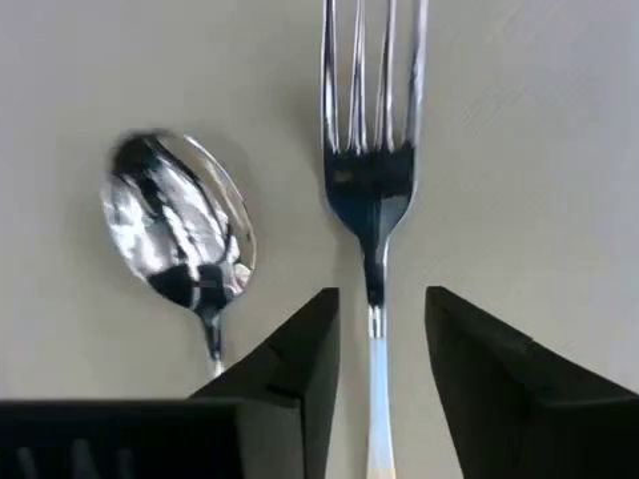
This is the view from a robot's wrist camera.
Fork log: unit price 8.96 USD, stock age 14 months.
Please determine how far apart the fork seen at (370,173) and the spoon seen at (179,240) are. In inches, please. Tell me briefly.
Roughly 2.0 inches.
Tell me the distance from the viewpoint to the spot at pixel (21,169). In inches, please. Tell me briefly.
4.7 inches, roughly.
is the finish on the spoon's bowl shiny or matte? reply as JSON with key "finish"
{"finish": "shiny"}
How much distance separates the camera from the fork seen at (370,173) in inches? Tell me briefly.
Close to 4.4 inches.
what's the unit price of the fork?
8.96 USD
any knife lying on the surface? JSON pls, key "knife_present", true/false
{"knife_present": false}
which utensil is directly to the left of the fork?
the spoon
